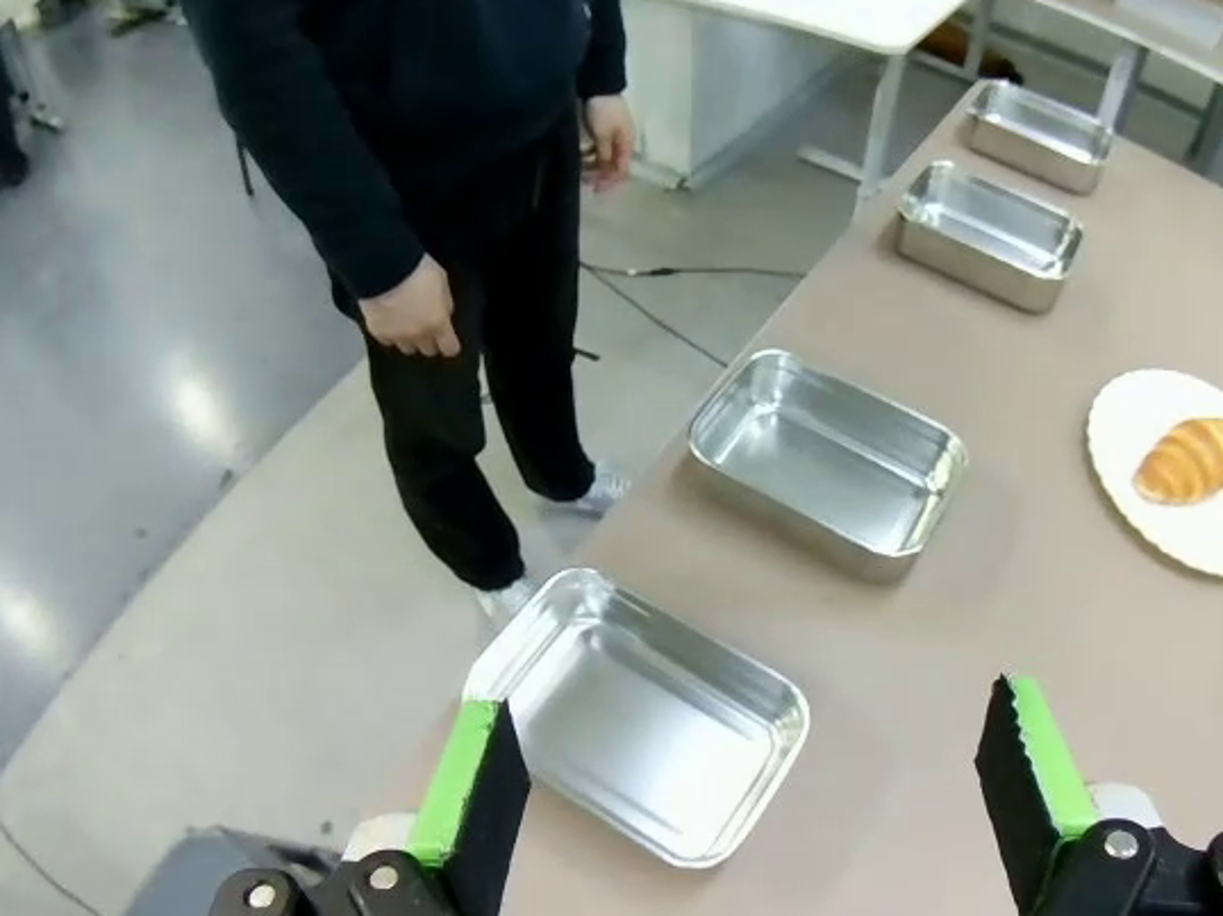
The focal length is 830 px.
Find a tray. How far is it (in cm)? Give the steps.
Position in the image: (658, 728)
Opposite edges: (577, 804), (689, 628)
Apparent size = √((689 − 577)² + (804 − 628)²) = 209 px
True size ≈ 13.0 cm
Depth = focal length × true size / apparent size = 830 × 13.0 / 209 = 51.6 cm
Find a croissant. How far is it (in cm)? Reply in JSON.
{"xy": [1187, 467], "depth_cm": 60.4}
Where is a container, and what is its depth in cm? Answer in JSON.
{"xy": [971, 212], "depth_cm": 82.5}
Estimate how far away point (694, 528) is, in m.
0.600
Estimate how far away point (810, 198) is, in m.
2.301
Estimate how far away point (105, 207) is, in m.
2.329
